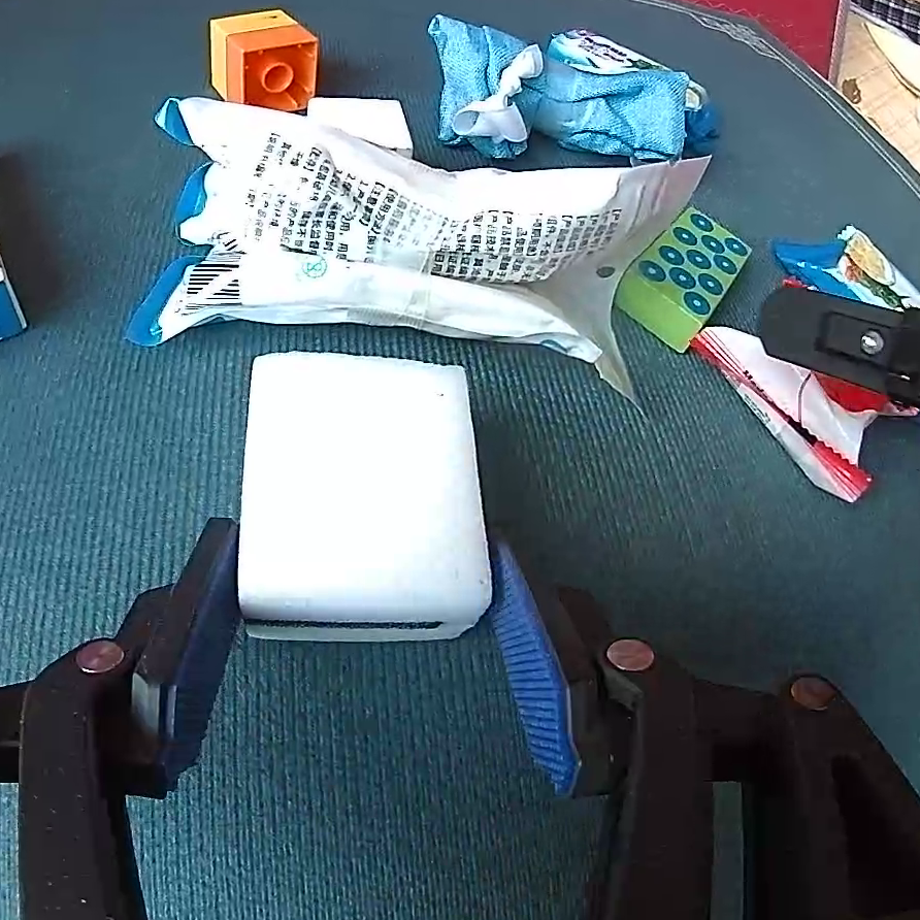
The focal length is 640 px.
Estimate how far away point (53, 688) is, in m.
0.067
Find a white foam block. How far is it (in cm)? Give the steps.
Position in the image: (361, 486)
Edge pixels: (241, 494), (482, 503)
Size in pixels = √((482 − 241)² + (503 − 494)²) = 241 px
Real size ≈ 4.2 cm
Distance = focal length × real size / size in pixels = 640 × 4.2 / 241 = 11.2 cm
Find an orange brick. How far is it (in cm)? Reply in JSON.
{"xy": [263, 58], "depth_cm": 21.7}
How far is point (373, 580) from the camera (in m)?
0.099
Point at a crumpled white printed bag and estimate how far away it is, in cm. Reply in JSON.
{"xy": [407, 243], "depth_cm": 14.1}
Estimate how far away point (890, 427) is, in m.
0.174
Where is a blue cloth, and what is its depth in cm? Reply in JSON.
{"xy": [562, 99], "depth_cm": 22.2}
